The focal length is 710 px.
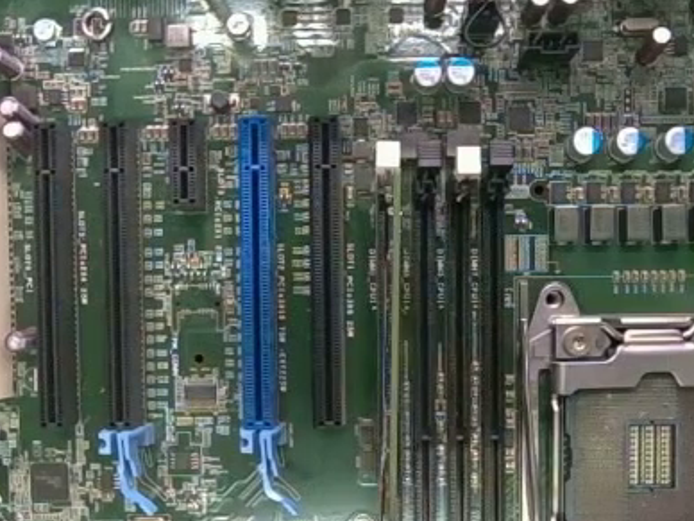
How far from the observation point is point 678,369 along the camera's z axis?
19.9 centimetres

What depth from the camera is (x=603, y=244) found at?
21.0 cm

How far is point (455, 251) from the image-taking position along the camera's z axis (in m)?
0.21

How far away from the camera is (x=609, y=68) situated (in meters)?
0.21

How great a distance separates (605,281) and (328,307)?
0.08m

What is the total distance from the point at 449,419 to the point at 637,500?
0.200 ft

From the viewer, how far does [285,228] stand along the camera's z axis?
21.5 centimetres

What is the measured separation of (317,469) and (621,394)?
9.3 cm

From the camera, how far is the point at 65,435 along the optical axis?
214 millimetres

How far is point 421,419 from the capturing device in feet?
0.68

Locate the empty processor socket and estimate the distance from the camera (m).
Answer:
(657, 452), 0.202 m

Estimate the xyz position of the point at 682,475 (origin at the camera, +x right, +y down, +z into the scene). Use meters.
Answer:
(0.100, 0.064, 0.202)

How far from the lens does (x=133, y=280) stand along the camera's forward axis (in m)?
0.21

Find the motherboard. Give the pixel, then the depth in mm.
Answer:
(203,364), 213 mm

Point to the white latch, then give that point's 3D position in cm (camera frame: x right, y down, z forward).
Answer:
(389, 153), at (1.2, -2.9, 19.6)

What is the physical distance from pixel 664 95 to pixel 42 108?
18.7cm

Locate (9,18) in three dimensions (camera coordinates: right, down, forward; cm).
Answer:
(-10.2, -7.3, 22.3)

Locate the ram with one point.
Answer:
(389,346)
